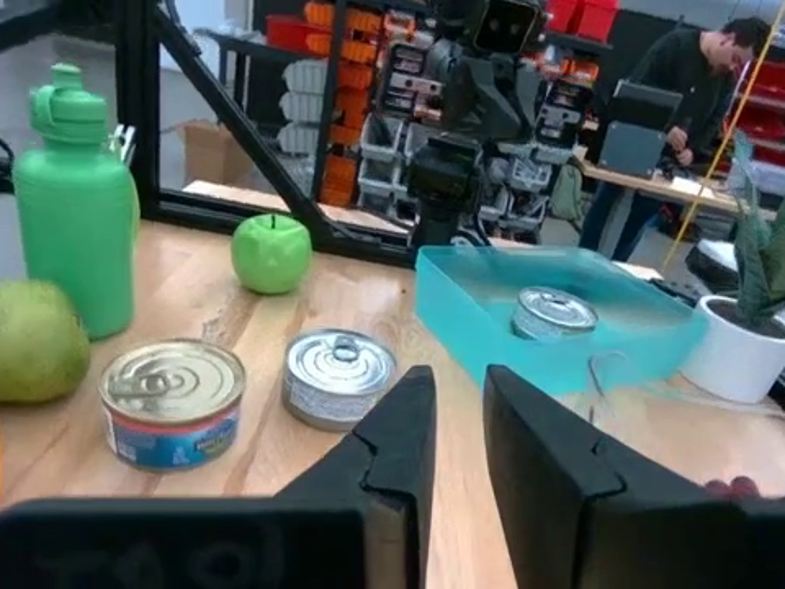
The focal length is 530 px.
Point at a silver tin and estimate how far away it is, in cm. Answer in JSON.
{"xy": [553, 316], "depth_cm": 53.6}
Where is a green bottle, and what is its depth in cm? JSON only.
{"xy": [72, 180], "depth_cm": 35.8}
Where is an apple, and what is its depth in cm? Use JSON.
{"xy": [273, 238], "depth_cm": 50.4}
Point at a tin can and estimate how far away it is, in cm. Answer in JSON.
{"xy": [170, 385], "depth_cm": 32.4}
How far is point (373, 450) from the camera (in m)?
0.069
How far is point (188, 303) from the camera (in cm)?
49.2
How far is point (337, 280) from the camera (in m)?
0.597
